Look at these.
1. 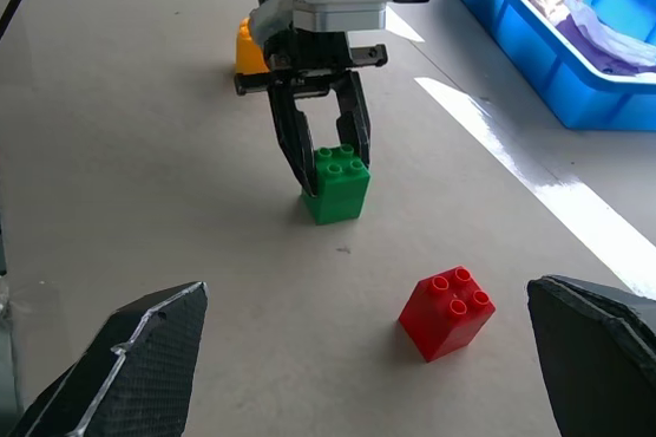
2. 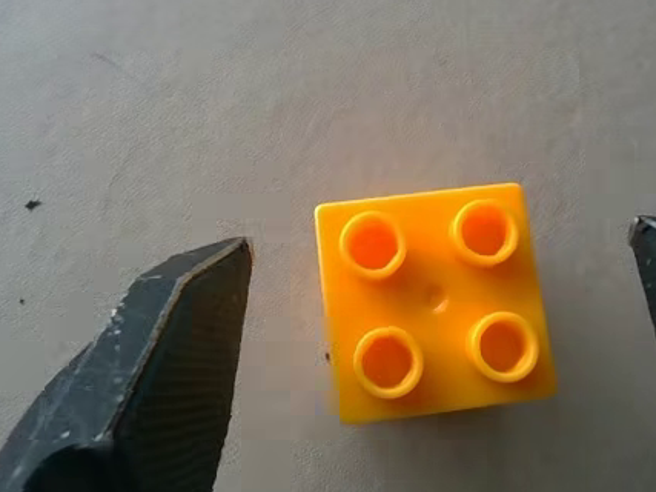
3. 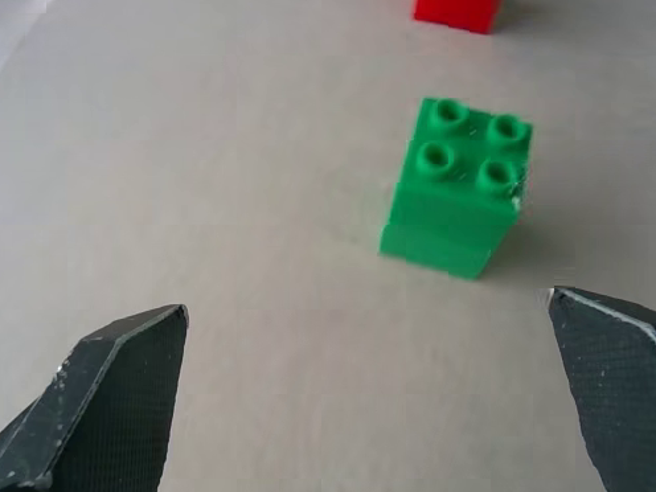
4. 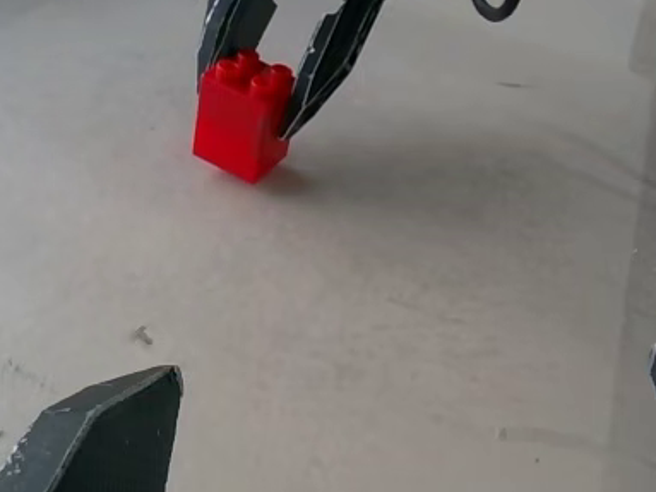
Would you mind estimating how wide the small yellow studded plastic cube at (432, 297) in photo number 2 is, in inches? 1.3
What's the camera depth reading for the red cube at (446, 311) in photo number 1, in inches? 8.9
